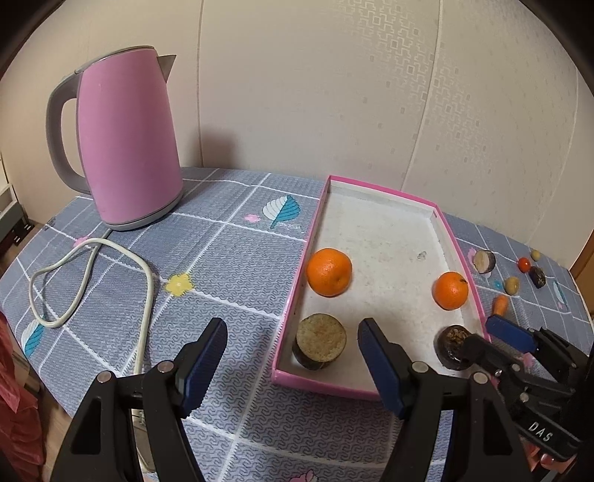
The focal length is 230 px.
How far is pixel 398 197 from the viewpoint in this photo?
1.056 ft

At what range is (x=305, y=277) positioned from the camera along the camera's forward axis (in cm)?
20.6

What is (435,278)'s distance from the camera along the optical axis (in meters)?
0.229

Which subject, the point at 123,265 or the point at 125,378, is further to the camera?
the point at 123,265

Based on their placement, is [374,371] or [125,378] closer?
[125,378]

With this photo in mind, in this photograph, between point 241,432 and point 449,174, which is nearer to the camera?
point 241,432

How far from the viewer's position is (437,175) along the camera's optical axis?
12.86 inches

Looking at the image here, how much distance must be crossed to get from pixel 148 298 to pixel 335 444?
192 millimetres

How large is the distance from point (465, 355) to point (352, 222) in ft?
0.703

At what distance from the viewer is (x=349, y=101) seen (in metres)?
0.286

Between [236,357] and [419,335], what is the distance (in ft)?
0.523

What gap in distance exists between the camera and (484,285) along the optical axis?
0.229 meters

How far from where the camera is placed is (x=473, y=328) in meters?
0.166

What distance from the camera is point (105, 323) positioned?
0.154 metres

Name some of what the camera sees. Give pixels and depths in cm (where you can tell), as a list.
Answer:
- carrot [499,304]
- pink kettle [128,141]: 18.2 cm
- white cord [86,274]
- pink-rimmed white tray [389,237]: 27.6 cm
- dark cut stub [320,341]: 14.3 cm

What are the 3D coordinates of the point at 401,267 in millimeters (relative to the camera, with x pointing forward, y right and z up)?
(239, 124, -10)

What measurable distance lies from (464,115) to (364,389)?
1.358 ft

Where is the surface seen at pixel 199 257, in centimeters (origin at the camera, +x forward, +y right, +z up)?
(22.5, -9.8, 0.1)
